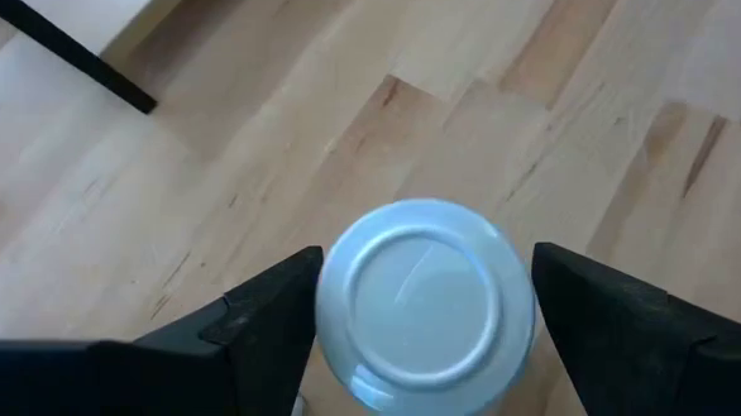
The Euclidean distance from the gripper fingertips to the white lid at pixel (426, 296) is 25 mm.
